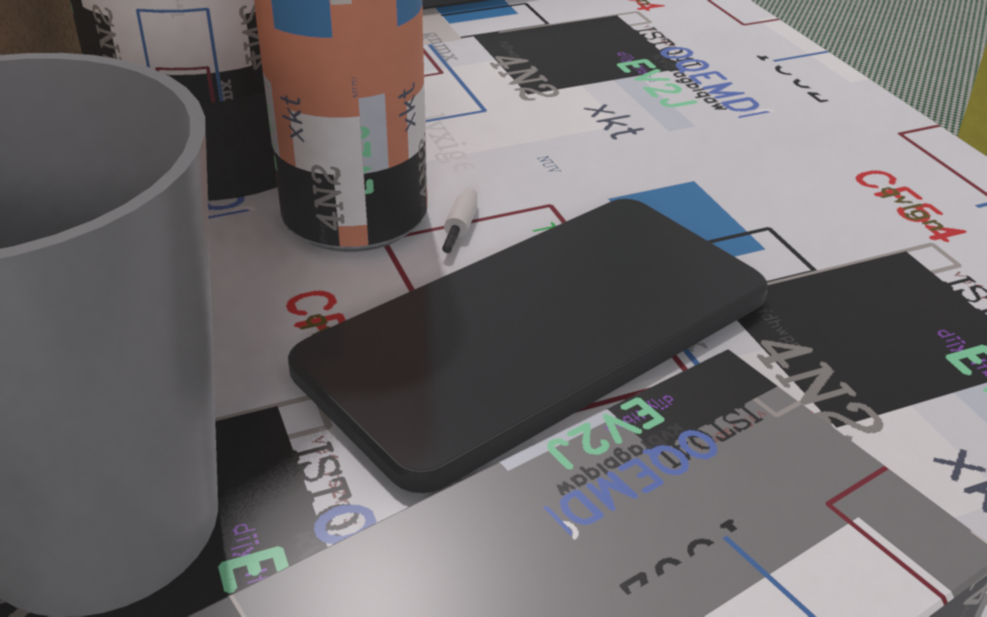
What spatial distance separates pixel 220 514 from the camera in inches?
11.10

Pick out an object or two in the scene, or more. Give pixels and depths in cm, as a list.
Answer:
- plug [459, 217]: 38.1 cm

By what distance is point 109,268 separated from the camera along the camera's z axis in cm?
19.6

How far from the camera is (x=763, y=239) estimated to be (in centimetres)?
38.8

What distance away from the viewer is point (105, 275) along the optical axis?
0.645 feet

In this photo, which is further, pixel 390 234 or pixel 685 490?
pixel 390 234

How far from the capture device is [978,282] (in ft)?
1.210

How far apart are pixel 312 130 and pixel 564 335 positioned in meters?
0.104

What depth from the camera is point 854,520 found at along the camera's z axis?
0.611ft

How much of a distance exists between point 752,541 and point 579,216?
214 mm

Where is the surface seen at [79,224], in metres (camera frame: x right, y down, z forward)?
(-0.102, -0.021, 0.265)

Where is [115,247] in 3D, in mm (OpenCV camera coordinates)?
(-68, -11, 195)

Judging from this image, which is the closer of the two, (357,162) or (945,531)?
(945,531)

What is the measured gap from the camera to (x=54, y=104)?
24.9 cm

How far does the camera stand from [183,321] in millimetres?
224

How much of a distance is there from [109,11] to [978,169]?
1.087 feet

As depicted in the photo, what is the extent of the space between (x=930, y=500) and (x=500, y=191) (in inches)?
9.69

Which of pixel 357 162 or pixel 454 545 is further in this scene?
pixel 357 162
